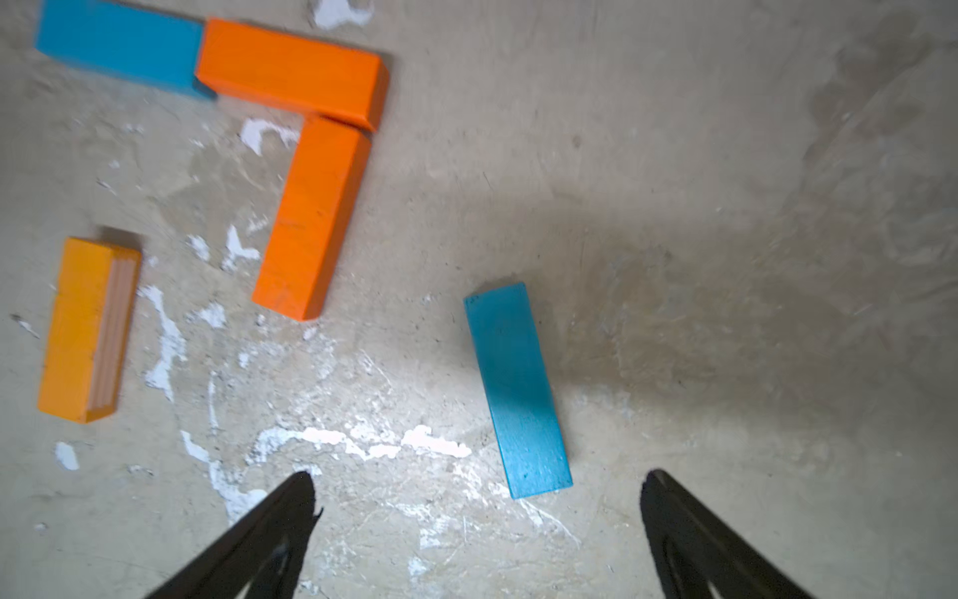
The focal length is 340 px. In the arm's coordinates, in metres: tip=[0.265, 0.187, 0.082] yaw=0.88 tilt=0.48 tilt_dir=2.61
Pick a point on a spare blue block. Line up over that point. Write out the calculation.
Spare blue block: pixel (515, 388)
Going straight down, the gripper lands at: (489, 418)
Error right in the picture: about 0.013 m
Error up in the picture: about 0.013 m
Picture right, in the arm's axes = (cos(yaw), sin(yaw)) = (cos(0.88), sin(0.88)) = (0.637, 0.771)
Picture up, in the arm's axes = (-sin(yaw), cos(yaw)) = (-0.771, 0.637)
Move = error right * picture right + error up * picture up = 0.013 * (0.637, 0.771) + 0.013 * (-0.771, 0.637) = (-0.002, 0.018) m
Target = tip + move = (0.265, 0.187) + (-0.002, 0.018) = (0.263, 0.205) m
Length of the move = sqrt((-0.002)^2 + 0.018^2) = 0.018 m
Lined up already (within 0.02 m)? 0.018 < 0.02, so yes
